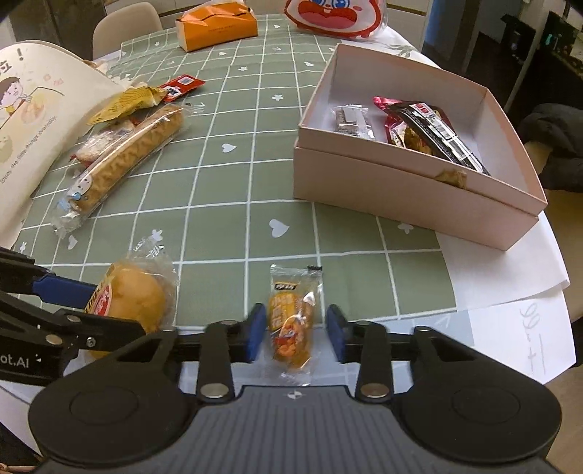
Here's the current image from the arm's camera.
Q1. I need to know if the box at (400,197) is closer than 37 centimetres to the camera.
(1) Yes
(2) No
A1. 1

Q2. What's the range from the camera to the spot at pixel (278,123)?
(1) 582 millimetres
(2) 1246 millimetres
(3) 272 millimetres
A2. 3

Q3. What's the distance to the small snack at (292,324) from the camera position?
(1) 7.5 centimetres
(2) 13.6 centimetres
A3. 2

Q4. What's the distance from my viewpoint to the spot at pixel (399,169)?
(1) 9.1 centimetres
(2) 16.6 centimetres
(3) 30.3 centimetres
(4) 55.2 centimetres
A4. 2

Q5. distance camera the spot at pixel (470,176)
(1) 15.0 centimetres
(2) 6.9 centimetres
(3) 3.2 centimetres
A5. 1

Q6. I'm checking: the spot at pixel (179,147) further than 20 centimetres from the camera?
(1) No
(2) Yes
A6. 2

